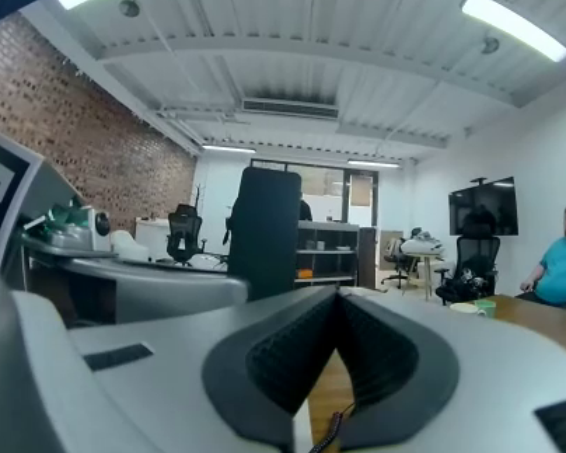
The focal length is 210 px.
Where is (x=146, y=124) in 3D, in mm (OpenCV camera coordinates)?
(-2596, -1700, 3426)

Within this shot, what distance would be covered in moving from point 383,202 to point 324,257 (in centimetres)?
241.8

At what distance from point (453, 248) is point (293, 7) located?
396.0cm

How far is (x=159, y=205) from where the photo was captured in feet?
13.394

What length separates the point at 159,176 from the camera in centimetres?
398.6

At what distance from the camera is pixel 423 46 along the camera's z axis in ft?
4.260

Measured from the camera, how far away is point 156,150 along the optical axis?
3.796 meters

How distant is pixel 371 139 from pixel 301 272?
2.631 metres

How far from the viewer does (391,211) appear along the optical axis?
3.968 meters

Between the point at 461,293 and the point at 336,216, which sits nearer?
the point at 461,293

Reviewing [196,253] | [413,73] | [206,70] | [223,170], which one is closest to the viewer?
[413,73]

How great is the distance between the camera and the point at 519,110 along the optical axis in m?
1.435

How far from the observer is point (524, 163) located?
59.47 inches

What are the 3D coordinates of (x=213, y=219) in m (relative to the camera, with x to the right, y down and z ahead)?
(-1.502, -0.125, 4.689)

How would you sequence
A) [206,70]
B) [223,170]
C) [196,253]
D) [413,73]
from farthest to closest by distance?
[223,170]
[196,253]
[206,70]
[413,73]

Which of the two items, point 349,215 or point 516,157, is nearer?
point 516,157

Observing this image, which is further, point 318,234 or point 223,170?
point 223,170

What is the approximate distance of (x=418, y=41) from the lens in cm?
125.7

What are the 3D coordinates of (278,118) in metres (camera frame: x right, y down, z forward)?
(-0.127, -1.579, 2.898)

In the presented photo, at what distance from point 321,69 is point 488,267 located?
10.334ft

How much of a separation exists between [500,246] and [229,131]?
199.19 inches

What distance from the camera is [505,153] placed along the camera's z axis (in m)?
1.798

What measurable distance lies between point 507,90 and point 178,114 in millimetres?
5120
